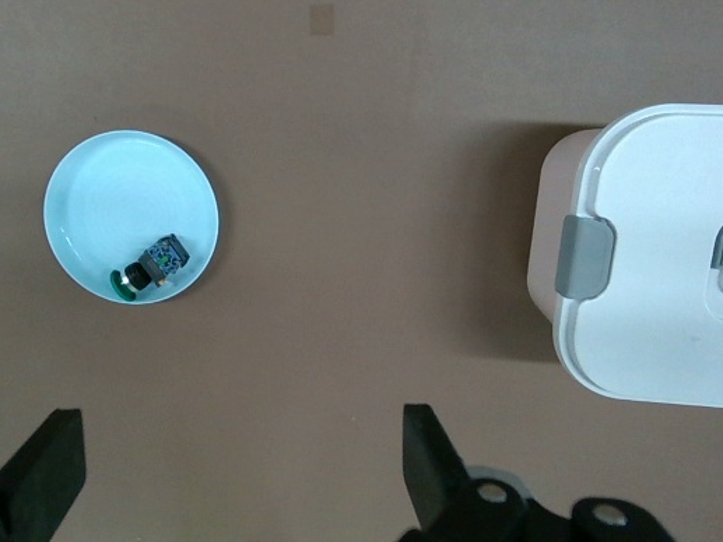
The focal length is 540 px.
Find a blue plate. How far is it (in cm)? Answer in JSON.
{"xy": [97, 207], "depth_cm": 57.7}
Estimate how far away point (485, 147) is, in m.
0.548
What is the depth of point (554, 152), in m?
0.511
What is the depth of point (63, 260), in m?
0.577
